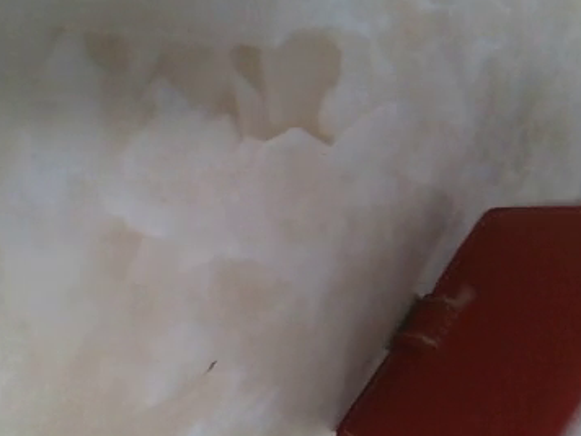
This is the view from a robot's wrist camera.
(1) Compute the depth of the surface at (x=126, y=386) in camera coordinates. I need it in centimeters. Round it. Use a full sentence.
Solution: The camera sees the surface at (x=126, y=386) at a depth of 14cm.
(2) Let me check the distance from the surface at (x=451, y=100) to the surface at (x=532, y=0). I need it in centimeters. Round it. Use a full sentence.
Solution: The direct distance between the surface at (x=451, y=100) and the surface at (x=532, y=0) works out to 6cm.
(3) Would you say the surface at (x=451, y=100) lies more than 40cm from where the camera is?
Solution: No.
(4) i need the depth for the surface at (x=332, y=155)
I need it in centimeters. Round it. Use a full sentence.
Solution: The depth of the surface at (x=332, y=155) is 18cm.
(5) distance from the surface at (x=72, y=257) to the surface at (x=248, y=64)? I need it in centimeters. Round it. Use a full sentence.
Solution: The surface at (x=72, y=257) and the surface at (x=248, y=64) are 6cm apart.
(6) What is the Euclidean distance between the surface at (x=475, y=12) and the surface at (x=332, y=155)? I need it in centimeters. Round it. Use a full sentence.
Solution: Taking depth into account, the surface at (x=475, y=12) and the surface at (x=332, y=155) are 8cm apart.
